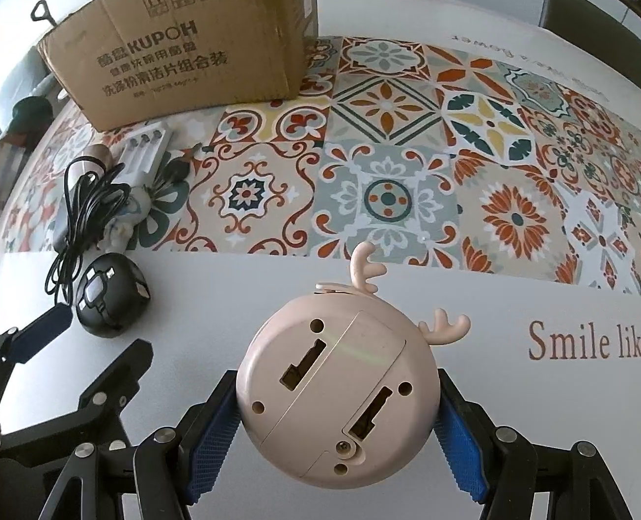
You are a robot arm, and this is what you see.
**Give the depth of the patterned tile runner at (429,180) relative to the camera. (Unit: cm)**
18.7

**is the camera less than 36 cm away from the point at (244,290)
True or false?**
true

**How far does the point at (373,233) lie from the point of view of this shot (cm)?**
17.4

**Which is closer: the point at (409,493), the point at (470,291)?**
point at (409,493)

